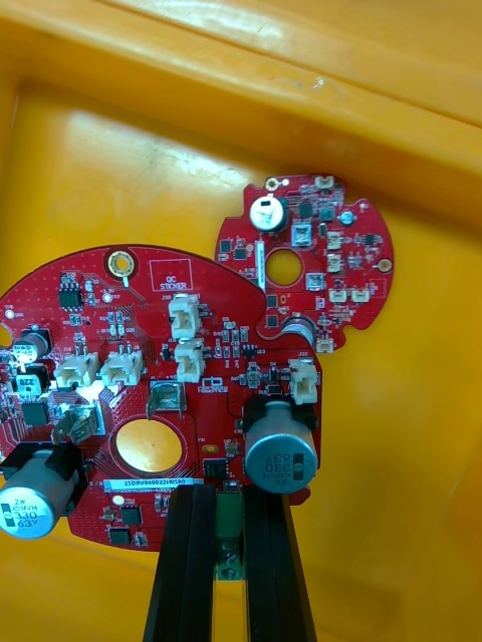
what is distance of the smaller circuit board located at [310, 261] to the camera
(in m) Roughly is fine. 0.20 m.
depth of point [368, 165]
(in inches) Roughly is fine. 7 in.
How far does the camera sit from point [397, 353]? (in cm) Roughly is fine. 22 cm.
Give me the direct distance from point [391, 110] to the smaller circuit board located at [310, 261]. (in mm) 80 mm.
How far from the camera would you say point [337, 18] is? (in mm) 133 mm.
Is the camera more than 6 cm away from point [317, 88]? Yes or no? Yes.
